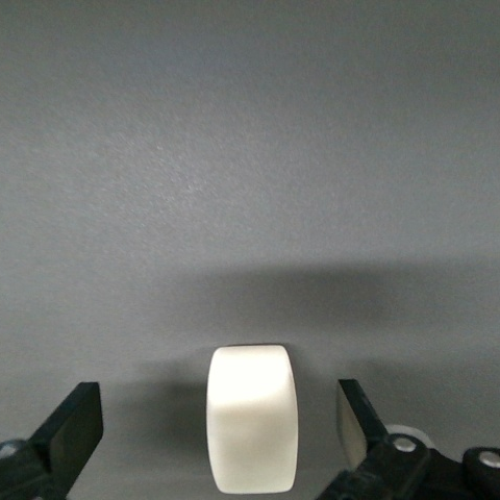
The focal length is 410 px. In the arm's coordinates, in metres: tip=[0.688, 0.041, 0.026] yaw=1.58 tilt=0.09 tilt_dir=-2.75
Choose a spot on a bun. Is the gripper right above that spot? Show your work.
Bun: at (253, 433)
Where the gripper would land: (220, 407)
Error right in the picture: about 0.014 m
Error up in the picture: about -0.007 m
Picture right, in the arm's axes = (cos(yaw), sin(yaw)) = (cos(1.58), sin(1.58)) = (-0.009, 1.000)
Picture up, in the arm's axes = (-sin(yaw), cos(yaw)) = (-1.000, -0.009)
Move = error right * picture right + error up * picture up = 0.014 * (-0.009, 1.000) + (-0.007) * (-1.000, -0.009) = (0.007, 0.014) m
Goal = tip + move = (0.688, 0.041) + (0.007, 0.014) = (0.695, 0.055) m
Length of the move = sqrt(0.007^2 + 0.014^2) = 0.016 m
Lined up (within 0.02 m)? 0.016 < 0.02, so yes
